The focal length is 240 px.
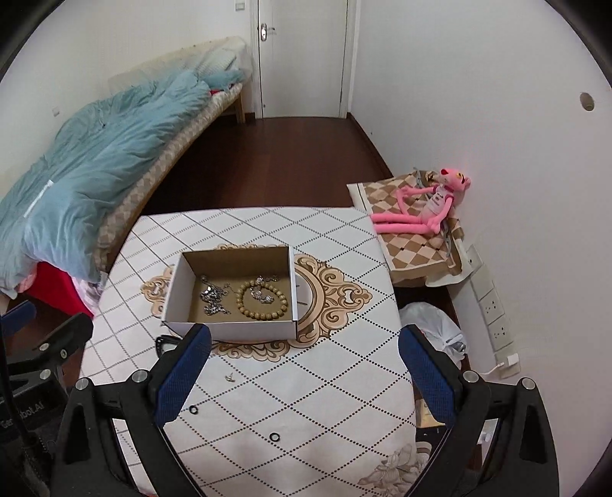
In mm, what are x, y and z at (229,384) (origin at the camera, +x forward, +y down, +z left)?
(284, 174, 104)

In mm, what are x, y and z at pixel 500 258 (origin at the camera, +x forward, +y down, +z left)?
(512, -4, -572)

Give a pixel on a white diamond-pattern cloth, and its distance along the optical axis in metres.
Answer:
(344, 363), 0.309 metres

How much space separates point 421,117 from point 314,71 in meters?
1.49

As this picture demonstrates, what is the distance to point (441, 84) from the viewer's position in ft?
2.04

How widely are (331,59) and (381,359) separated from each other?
240.3cm

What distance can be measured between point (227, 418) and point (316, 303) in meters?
0.22

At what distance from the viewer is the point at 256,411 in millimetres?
263

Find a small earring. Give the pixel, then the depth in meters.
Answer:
(230, 377), 0.291 meters

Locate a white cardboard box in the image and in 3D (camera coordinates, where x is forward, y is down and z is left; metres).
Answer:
(176,291), at (0.311, 0.046, 0.189)

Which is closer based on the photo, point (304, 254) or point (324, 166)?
point (304, 254)

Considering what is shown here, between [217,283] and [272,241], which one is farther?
[272,241]

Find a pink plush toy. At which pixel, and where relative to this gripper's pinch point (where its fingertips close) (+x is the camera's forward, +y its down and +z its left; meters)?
[425,210], offset (0.631, -0.214, -0.435)

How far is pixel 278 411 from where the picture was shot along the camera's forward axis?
0.27 meters

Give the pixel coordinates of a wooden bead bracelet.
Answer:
(262, 299)

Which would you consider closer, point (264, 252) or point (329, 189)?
point (264, 252)

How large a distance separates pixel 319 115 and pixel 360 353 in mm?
2431

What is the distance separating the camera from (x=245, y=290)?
378 millimetres

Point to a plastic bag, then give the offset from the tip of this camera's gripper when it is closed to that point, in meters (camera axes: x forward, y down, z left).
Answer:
(436,329), offset (0.501, 0.180, -0.411)

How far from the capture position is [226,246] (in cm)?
43.9

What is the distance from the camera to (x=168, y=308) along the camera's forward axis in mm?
282

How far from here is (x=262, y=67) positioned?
1.65m

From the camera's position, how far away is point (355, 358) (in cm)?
31.4
